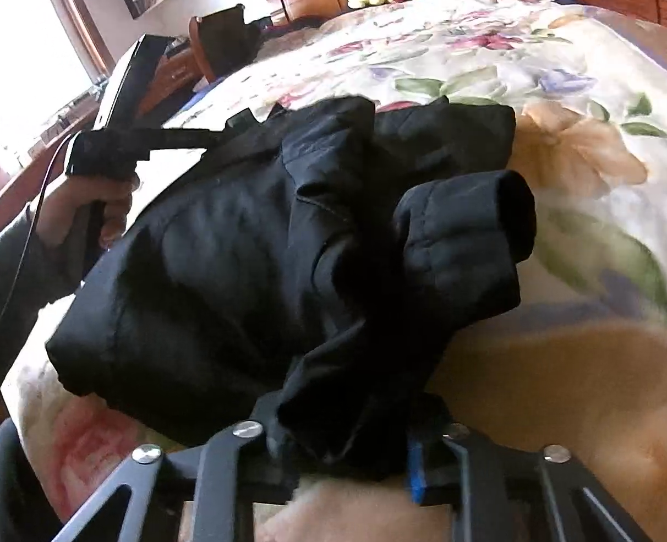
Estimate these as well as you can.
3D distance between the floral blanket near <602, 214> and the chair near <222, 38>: 1.590 m.
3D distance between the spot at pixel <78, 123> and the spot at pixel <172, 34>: 1.242 m.
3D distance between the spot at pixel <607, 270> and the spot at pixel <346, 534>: 0.168 m.
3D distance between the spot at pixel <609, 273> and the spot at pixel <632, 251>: 0.025 m.
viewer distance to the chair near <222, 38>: 1.198 m.
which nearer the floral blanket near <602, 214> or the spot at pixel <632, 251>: The spot at pixel <632, 251>.
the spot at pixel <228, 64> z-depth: 1.265 m.
